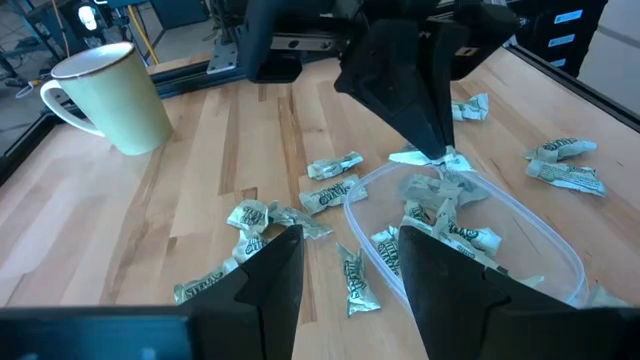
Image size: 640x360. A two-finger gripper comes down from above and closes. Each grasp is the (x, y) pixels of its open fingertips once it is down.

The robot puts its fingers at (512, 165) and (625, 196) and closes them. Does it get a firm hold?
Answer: Yes

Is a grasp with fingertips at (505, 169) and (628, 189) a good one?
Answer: Yes

